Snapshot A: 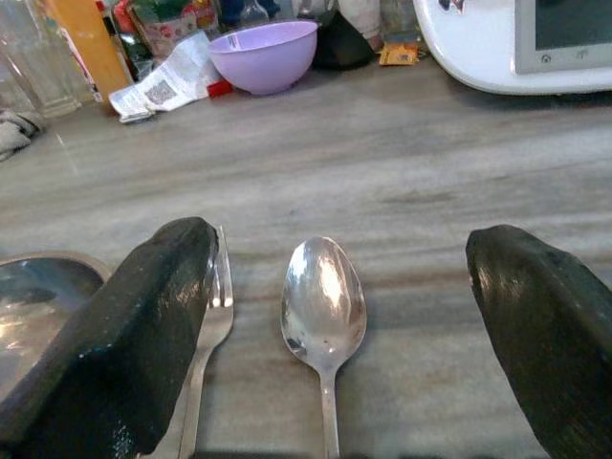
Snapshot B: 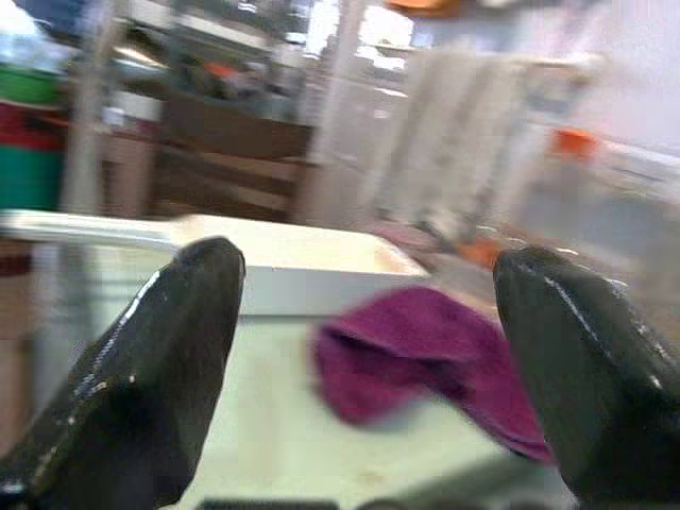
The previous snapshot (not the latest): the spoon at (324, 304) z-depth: 0.172 m.
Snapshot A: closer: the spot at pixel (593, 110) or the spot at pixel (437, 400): The spot at pixel (437, 400).
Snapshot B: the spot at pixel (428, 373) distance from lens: 0.308 m.
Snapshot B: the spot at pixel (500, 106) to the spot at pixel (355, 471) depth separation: 0.552 m.
